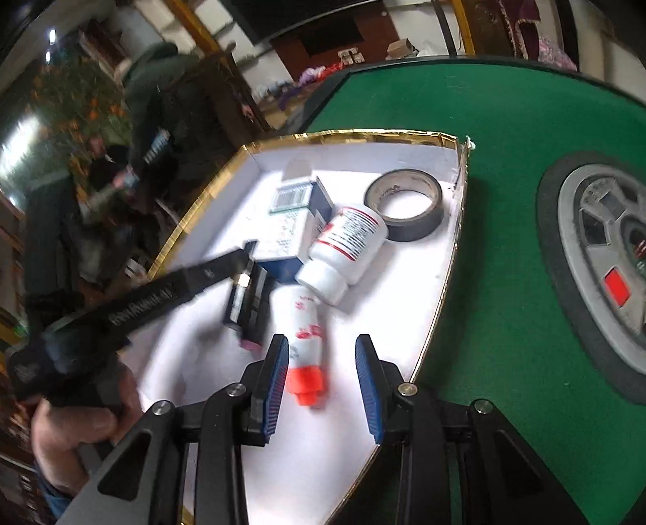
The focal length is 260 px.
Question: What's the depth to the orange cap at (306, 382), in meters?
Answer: 0.126 meters

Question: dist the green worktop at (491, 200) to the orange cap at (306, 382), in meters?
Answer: 0.176 meters

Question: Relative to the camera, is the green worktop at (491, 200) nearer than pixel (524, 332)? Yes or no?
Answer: no

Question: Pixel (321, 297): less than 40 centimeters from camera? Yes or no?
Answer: yes

